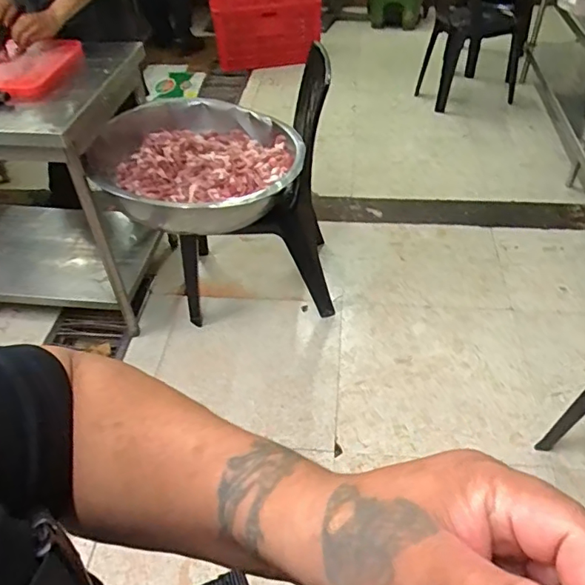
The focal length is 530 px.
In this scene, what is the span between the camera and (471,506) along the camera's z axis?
7.73 inches

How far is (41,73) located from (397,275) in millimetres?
1308

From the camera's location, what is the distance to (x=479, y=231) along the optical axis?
2.179 meters

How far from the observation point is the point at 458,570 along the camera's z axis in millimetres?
185

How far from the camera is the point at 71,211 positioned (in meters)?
1.989

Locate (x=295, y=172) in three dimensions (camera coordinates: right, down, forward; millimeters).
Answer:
(10, -347, 1523)

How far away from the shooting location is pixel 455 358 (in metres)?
1.634

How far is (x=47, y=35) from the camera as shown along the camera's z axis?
4.266ft

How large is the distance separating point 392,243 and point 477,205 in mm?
436

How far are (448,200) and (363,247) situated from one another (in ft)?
1.560

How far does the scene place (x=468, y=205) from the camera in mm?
2279

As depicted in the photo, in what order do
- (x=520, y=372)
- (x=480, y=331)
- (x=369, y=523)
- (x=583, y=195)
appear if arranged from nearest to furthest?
1. (x=369, y=523)
2. (x=520, y=372)
3. (x=480, y=331)
4. (x=583, y=195)

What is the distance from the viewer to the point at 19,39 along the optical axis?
135.5 cm

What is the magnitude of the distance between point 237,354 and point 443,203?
1150 millimetres

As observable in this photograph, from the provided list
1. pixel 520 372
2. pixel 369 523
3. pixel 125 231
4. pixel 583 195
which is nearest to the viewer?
pixel 369 523

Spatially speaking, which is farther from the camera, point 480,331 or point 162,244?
point 162,244

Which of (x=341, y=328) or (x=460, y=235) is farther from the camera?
(x=460, y=235)

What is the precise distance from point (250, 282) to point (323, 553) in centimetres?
188.5

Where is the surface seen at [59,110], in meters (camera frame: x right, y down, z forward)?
(-0.574, -0.448, 1.304)

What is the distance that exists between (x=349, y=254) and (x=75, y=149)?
1.140 meters

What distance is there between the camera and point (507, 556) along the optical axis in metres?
0.201

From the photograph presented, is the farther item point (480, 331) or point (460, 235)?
point (460, 235)

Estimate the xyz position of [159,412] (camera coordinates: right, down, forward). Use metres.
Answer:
(-0.079, 0.071, 0.313)
